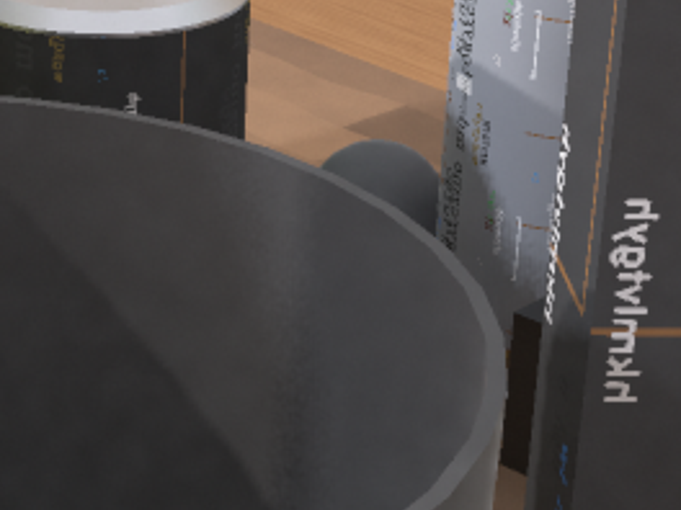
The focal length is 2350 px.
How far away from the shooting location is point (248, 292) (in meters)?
0.452

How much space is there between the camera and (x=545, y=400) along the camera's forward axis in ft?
1.645

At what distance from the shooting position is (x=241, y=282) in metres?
0.452

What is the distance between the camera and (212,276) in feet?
1.495

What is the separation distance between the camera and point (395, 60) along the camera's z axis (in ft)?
9.502
